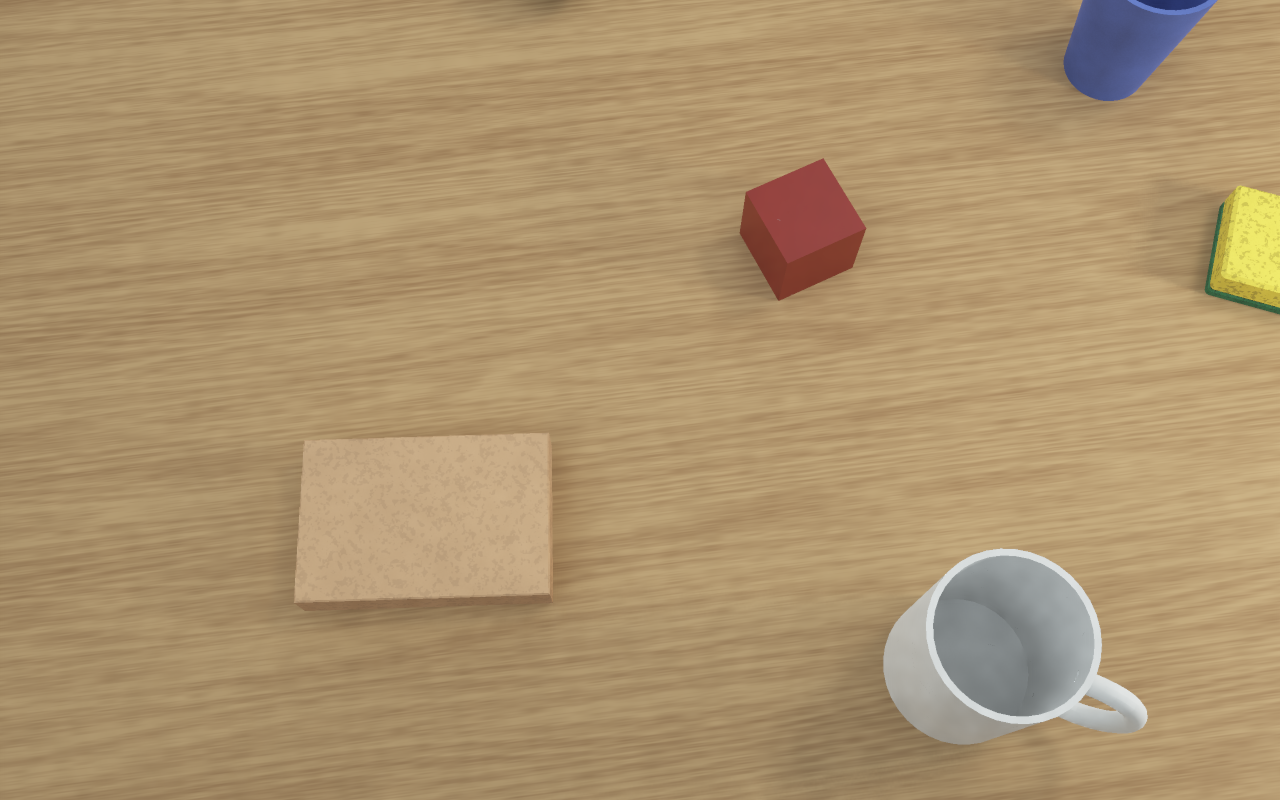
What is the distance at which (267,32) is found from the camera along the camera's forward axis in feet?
2.47

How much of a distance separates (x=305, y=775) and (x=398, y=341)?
22.9 centimetres

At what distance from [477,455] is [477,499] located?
0.02 m

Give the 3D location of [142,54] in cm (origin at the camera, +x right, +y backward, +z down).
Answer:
(-29.7, -74.9, -20.6)

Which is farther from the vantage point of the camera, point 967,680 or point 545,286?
point 545,286

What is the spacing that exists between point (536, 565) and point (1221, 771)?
0.35 metres

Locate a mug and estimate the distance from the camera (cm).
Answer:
(1002, 653), 62.1 cm

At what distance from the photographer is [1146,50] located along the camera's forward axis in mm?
679

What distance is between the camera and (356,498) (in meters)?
0.63

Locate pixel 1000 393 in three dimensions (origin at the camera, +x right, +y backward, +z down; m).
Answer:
(0.194, -0.673, -0.003)

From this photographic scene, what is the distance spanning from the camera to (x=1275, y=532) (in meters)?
0.65

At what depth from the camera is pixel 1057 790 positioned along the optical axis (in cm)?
60.3

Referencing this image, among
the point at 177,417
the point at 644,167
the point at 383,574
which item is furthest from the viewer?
the point at 644,167

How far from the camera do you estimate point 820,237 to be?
2.142 feet

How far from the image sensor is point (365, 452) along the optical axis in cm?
63.8

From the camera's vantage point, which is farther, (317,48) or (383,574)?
(317,48)

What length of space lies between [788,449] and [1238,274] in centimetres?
25.9

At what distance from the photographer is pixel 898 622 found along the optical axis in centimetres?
61.6
